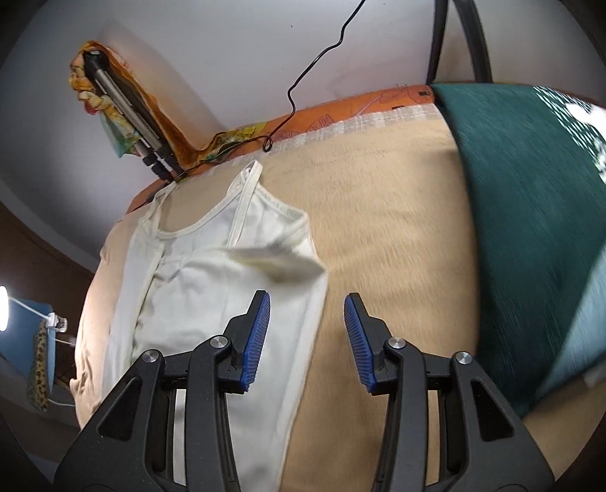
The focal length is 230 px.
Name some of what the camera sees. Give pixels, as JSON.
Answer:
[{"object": "folded teal garment", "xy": [530, 211]}]

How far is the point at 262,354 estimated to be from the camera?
14.8cm

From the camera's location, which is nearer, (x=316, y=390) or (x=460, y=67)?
(x=316, y=390)

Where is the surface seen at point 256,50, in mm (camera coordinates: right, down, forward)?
(-67, -259, 237)

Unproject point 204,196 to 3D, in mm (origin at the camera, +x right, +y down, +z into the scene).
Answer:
(-136, -57, 292)

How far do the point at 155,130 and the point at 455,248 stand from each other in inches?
17.14

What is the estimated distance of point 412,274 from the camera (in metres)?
0.139

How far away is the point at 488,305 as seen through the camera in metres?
0.083

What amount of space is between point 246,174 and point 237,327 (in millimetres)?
186

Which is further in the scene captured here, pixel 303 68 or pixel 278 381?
pixel 303 68

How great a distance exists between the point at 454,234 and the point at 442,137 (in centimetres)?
10.6

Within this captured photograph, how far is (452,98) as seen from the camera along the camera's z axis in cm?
12.1

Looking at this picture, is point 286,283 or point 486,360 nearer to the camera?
point 486,360

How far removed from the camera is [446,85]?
127 millimetres

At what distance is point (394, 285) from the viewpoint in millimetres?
140

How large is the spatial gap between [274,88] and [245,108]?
60mm

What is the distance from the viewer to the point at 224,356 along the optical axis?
0.075m

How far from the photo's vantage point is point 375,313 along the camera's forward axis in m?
0.135
